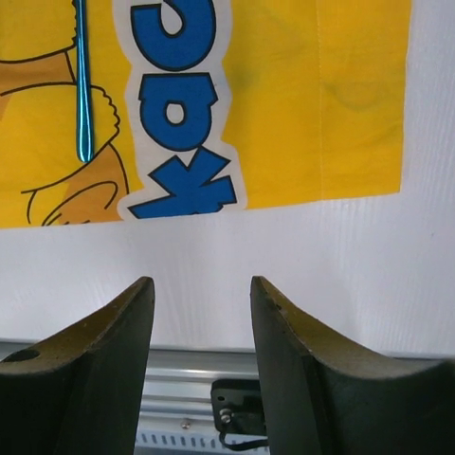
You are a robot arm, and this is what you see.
Prompt: Still short of the yellow fabric at pixel <315, 68> after the jaws advance 20 centimetres straight ahead? Write 1 for yes and 0 for no.
Response: 0

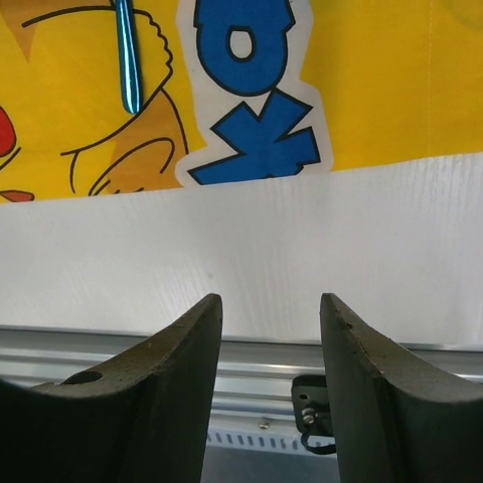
Prompt: Still short of the slim blue utensil handle after the jaws advance 20 centimetres straight ahead? Write 1 for yes and 0 for no.
Response: 0

